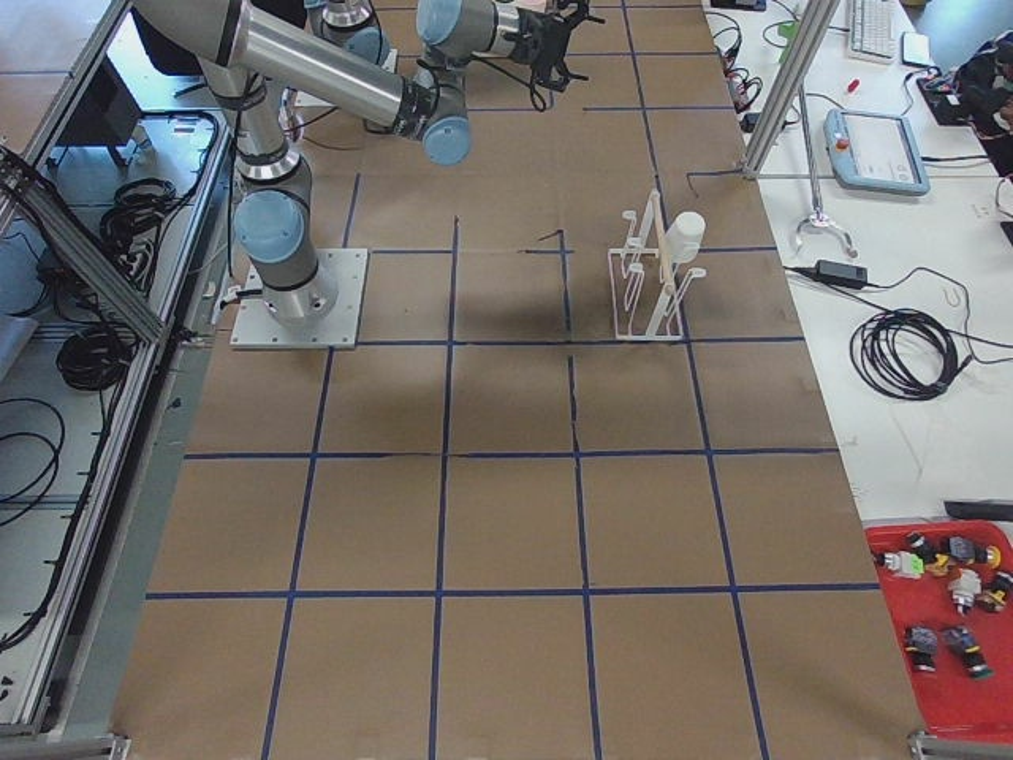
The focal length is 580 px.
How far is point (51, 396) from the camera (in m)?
1.865
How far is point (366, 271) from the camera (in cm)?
126.0
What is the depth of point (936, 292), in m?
1.321
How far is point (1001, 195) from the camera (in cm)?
146.1
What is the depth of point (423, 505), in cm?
101.6
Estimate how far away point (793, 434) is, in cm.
107.2
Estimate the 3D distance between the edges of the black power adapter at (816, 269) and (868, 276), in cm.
11.6
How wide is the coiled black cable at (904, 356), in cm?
20.0
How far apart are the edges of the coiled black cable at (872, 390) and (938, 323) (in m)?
0.228
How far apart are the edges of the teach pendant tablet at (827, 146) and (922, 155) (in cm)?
23.9
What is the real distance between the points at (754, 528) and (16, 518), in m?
1.942
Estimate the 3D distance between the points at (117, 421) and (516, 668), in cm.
156.3
